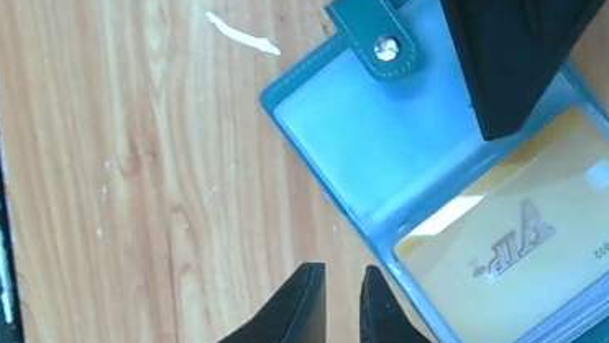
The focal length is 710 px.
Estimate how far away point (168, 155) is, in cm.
28.9
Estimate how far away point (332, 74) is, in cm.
25.9
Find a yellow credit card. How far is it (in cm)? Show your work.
Position in the image: (558, 210)
Endpoints: (486, 174), (579, 293)
Apparent size = √((579 - 486)² + (293 - 174)²) = 151 px
Physical size ≈ 5.3 cm
Depth = focal length × physical size / apparent size = 710 × 5.3 / 151 = 24.9 cm
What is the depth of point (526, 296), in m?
0.251
